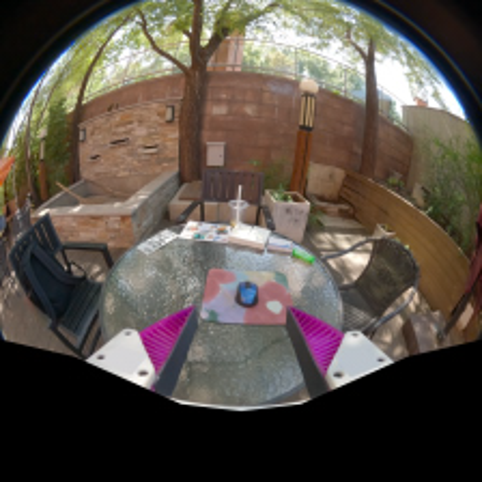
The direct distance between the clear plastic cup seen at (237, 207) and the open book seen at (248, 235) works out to 13.9 cm.
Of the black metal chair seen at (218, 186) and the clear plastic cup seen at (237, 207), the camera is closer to the clear plastic cup.
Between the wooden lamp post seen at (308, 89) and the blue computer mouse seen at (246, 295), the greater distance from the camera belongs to the wooden lamp post.
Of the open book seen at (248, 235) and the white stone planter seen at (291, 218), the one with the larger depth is the white stone planter.
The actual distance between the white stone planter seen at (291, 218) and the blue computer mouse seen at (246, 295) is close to 165.3 cm.
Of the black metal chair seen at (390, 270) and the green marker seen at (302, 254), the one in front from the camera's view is the green marker.
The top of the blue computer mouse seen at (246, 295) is 4.0 cm above the work surface.
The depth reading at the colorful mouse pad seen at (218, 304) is 49.6 cm.
